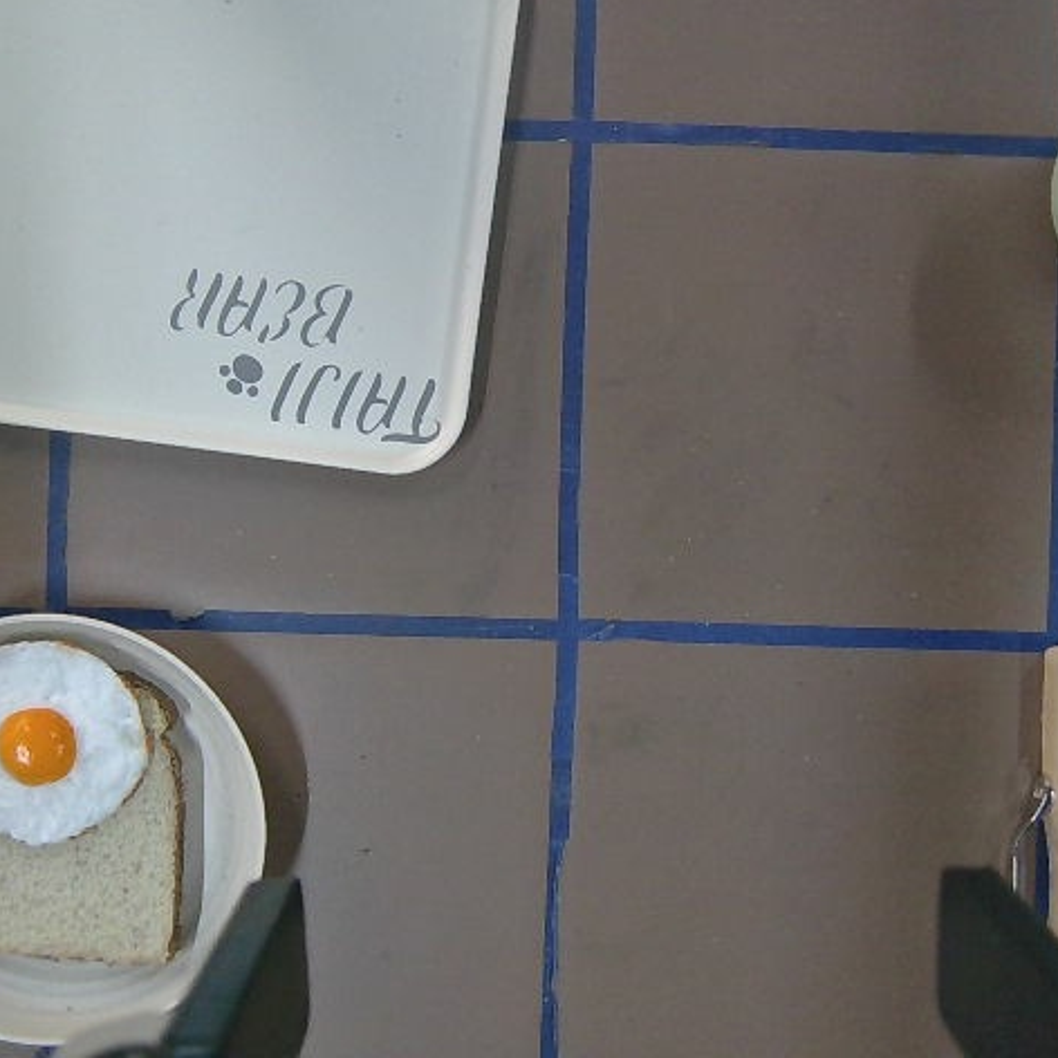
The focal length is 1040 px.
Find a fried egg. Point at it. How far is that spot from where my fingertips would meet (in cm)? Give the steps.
Where the fingertips would meet: at (614, 895), depth ≈ 16.0 cm
Fried egg: at (48, 754), depth ≈ 46.9 cm
Ahead = object depth − fingertip depth = 46.9 − 16.0 = 30.9 cm
Right of the fingertips ≈ -23.2 cm
Down from the fingertips ≈ 4.8 cm
Straight-line distance = √(ahead² + right² + down²) = √(30.9² + (-23.2)² + 4.8²) = 38.9 cm
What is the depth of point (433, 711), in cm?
50.2
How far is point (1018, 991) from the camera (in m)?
0.121
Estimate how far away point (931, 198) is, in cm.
49.8
